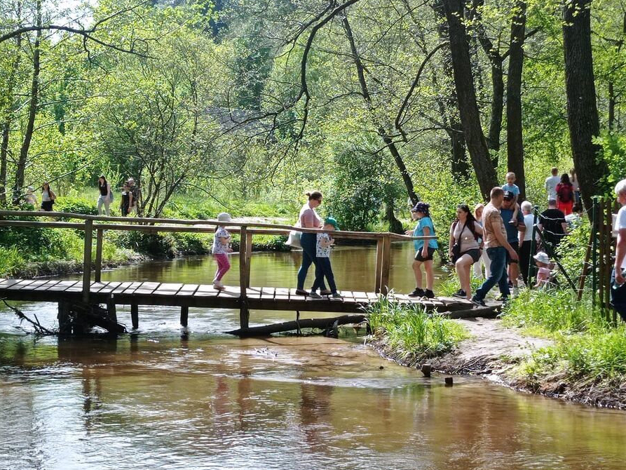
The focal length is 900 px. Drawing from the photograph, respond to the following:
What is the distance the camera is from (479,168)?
17958 millimetres

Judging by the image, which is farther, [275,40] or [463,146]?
[463,146]

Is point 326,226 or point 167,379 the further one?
point 326,226

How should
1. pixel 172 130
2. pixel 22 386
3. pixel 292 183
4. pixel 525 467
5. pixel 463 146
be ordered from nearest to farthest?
pixel 525 467, pixel 22 386, pixel 292 183, pixel 463 146, pixel 172 130

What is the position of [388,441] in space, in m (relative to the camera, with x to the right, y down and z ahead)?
(0.70, 1.91, 8.35)

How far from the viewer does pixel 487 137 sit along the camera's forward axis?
1089 inches

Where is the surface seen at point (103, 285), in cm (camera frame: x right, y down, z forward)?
(-354, 86, 1550)

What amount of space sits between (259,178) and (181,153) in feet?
49.9

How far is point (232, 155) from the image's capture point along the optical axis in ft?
54.1

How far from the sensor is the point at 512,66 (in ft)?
66.4

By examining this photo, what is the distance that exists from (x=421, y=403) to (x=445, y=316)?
3828 millimetres

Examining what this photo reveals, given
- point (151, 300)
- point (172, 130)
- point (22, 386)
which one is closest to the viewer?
point (22, 386)

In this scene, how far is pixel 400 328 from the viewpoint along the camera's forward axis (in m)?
13.1

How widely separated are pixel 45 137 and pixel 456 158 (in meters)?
12.2

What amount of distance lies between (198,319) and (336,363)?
5.40m

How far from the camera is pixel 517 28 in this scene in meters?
19.4

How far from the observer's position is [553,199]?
803 inches

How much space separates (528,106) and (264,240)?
42.0 ft

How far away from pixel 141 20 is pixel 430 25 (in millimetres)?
7544

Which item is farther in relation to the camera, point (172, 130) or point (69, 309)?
point (172, 130)

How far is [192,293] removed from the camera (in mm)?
15006

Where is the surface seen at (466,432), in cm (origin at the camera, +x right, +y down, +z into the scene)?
(146, 188, 857)

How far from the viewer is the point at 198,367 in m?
12.2
